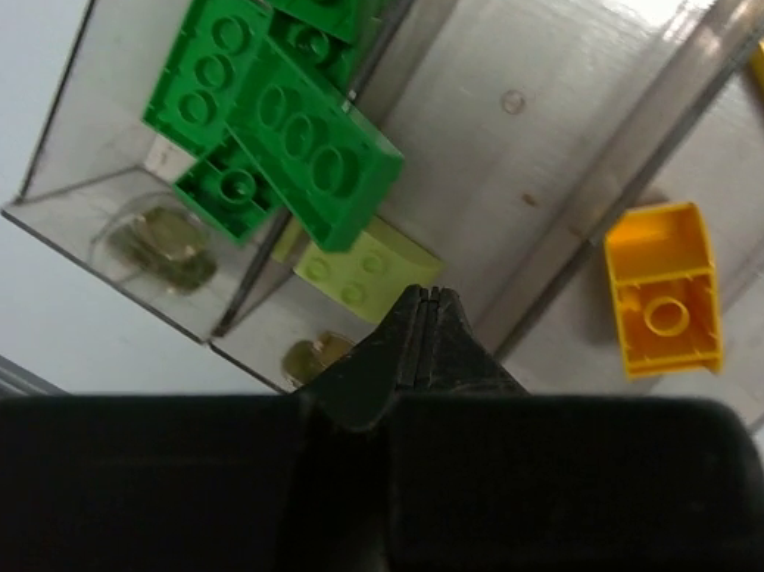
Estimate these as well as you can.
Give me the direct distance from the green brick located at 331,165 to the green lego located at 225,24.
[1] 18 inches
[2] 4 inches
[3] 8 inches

[2]

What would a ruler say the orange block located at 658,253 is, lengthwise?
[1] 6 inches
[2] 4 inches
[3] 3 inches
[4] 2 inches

[4]

